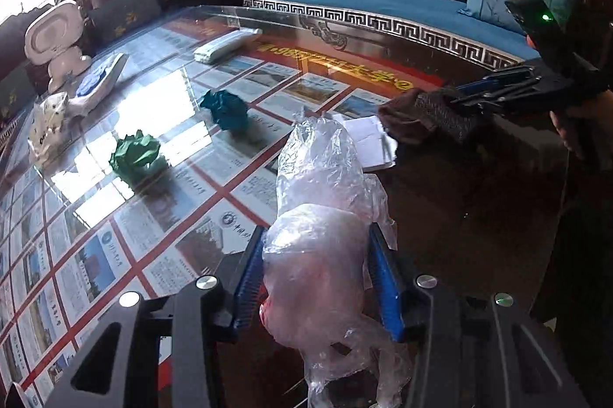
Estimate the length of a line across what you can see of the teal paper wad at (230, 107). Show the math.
True size ≈ 3.7 cm
Edge pixels: (217, 124), (240, 97)
Size in pixels = sqrt((240 - 217)^2 + (124 - 97)^2) = 35 px
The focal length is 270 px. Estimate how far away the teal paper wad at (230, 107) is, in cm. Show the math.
Depth = focal length * true size / size in pixels = 270 * 3.7 / 35 = 28.5 cm
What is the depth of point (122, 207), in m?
0.22
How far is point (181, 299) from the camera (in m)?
0.06
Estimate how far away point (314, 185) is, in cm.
12.7
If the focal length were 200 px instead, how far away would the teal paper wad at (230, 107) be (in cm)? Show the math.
Depth = focal length * true size / size in pixels = 200 * 3.7 / 35 = 21.1 cm
